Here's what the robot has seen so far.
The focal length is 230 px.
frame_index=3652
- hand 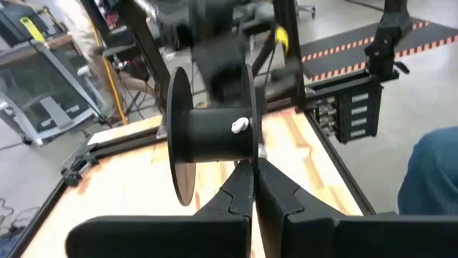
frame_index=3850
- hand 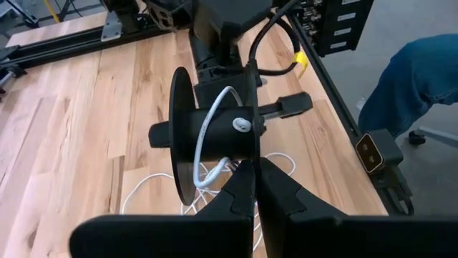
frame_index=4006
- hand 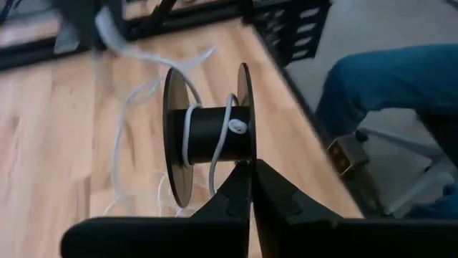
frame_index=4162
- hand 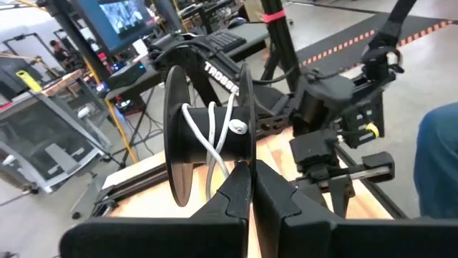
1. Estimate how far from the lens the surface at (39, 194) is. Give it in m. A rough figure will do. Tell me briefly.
Roughly 2.8 meters from the viewpoint.
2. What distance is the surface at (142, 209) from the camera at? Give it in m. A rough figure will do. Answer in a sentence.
I'd estimate 0.7 meters.
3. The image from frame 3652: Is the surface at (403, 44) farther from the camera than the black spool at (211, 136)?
Yes
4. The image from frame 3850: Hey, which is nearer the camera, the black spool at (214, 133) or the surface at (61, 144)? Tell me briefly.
The black spool at (214, 133), by the look of it.
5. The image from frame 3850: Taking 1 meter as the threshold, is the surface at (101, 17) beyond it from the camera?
No
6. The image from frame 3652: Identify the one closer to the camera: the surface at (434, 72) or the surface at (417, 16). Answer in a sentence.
The surface at (434, 72) is closer to the camera.
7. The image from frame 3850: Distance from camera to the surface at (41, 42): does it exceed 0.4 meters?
Yes
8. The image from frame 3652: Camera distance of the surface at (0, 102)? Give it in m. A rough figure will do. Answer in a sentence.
I'd estimate 1.7 meters.
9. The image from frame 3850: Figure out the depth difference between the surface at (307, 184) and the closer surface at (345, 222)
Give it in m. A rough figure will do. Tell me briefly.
0.3 meters farther.
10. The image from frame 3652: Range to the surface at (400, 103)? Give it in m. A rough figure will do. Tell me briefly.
1.6 meters from the camera.
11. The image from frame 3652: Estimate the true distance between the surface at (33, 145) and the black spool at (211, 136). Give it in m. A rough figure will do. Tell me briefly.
Around 3.6 meters.
